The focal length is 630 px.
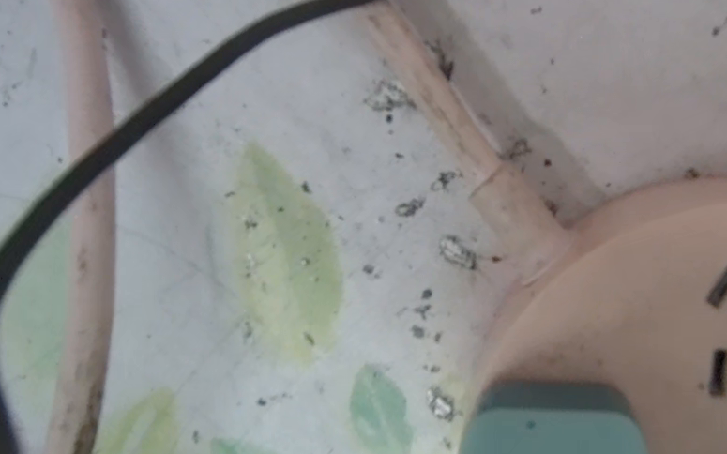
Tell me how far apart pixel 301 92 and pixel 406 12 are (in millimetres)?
26

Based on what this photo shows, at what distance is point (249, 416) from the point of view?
5.96 inches

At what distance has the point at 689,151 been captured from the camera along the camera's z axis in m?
0.112

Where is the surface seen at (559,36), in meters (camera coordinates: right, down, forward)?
(0.038, -0.034, 0.116)

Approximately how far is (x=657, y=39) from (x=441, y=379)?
3.11 inches

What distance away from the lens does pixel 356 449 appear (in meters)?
0.145

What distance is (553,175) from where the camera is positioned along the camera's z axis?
121mm

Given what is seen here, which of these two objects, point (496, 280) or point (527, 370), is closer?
point (527, 370)

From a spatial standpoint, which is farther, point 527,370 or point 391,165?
point 391,165

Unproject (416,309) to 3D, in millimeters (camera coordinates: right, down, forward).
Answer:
(12, 16, 135)

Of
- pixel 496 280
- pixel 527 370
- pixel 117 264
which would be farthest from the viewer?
pixel 117 264

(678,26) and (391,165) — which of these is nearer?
(678,26)

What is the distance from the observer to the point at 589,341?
9.7 cm

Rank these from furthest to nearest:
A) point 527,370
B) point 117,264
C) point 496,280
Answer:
point 117,264 > point 496,280 > point 527,370

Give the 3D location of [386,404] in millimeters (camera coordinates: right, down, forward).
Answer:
(6, 36, 141)

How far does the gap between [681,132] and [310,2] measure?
7.6cm

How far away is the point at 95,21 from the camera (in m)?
0.143

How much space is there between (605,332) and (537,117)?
44mm

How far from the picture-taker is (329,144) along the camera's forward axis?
134mm

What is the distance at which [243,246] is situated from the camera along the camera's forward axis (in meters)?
0.144

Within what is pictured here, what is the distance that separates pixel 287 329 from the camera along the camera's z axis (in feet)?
0.474

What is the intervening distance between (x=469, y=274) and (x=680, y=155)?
49mm

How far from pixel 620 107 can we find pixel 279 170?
2.76 inches
